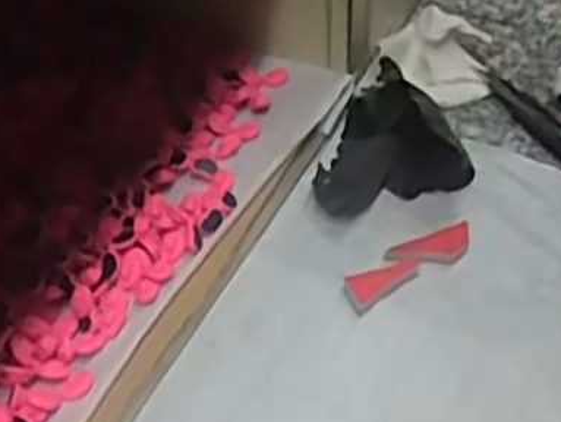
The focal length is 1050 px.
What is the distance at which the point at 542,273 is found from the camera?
429 mm

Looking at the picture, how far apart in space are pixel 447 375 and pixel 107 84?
0.206m

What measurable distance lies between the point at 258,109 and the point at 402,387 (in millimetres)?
153

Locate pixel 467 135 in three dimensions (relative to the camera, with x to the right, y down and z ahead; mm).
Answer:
(90, -36, 496)

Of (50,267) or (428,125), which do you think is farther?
(428,125)

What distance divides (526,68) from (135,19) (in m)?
0.197

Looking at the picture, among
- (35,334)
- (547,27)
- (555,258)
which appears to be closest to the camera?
(35,334)

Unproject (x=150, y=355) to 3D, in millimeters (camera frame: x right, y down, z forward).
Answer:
(-47, 52, 386)

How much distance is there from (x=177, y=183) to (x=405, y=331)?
0.374 ft

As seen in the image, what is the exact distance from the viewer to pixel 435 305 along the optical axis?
414mm

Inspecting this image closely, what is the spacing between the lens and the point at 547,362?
0.394 metres

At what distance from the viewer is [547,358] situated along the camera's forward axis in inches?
15.58

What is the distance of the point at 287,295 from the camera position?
417 millimetres

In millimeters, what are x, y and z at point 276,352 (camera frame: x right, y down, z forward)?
(-2, 53, 394)

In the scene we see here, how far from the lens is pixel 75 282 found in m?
0.398

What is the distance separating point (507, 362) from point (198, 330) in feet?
0.392

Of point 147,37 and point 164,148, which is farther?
point 147,37

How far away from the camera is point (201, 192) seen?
16.98 inches

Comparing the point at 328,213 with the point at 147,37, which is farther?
the point at 147,37

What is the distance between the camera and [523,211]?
459mm

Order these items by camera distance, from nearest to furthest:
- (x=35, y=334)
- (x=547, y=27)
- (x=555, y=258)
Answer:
(x=35, y=334) < (x=555, y=258) < (x=547, y=27)

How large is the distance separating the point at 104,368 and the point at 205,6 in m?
0.191

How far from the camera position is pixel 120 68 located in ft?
1.607
